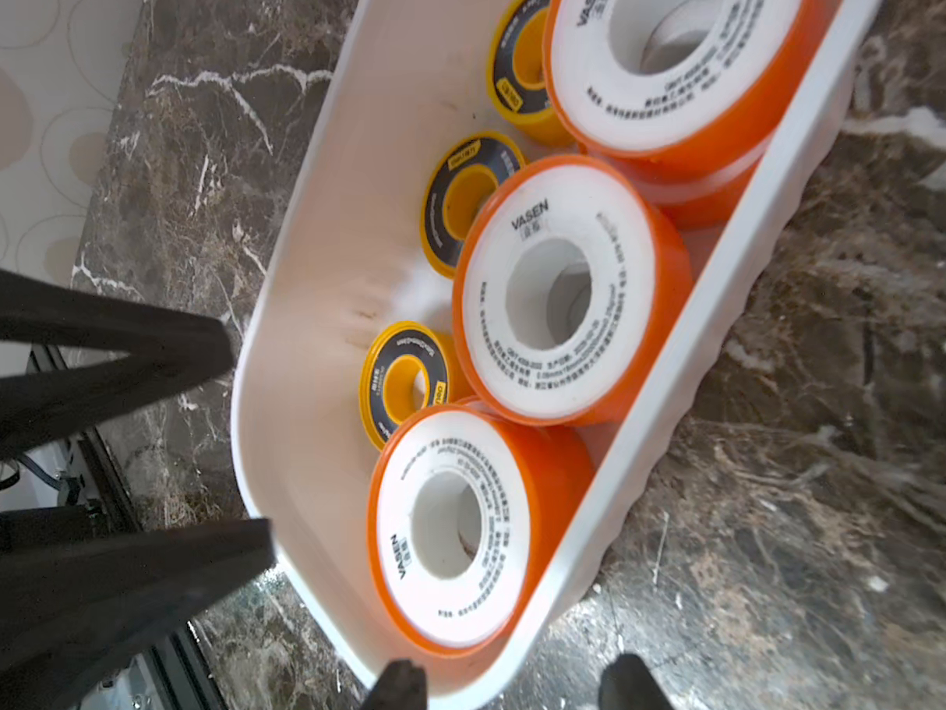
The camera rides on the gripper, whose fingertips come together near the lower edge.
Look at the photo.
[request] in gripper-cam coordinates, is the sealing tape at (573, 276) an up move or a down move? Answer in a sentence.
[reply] To line up on the sealing tape at (573, 276), the camera view shows the gripper should go up.
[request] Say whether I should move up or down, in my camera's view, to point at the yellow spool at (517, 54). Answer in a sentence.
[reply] For the jaws to point directly at the yellow spool at (517, 54), the camera frame direction is up.
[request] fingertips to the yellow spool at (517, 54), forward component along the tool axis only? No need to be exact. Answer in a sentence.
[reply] Along the gripper's pointing direction, the yellow spool at (517, 54) lies ahead of the fingertips by 173 millimeters.
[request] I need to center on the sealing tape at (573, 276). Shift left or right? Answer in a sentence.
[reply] The lateral correction needed for the sealing tape at (573, 276) is to the right.
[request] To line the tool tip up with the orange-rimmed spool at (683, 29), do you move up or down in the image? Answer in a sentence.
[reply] For pointing at the orange-rimmed spool at (683, 29), the required shift in the wrist image is up.
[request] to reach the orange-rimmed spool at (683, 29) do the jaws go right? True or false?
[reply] true
